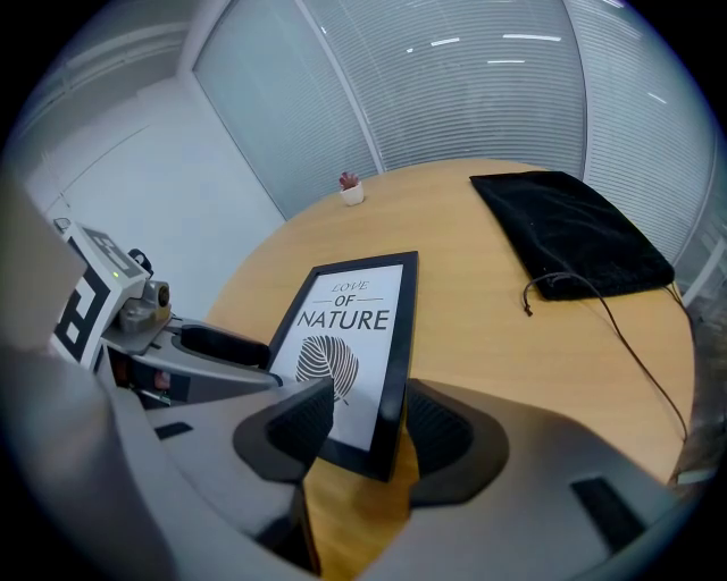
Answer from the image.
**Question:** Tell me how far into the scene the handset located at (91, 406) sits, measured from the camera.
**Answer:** No handset in this image.

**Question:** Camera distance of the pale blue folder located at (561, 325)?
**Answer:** No pale blue folder visible.

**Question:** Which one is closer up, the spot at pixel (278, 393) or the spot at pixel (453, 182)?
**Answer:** The spot at pixel (278, 393).

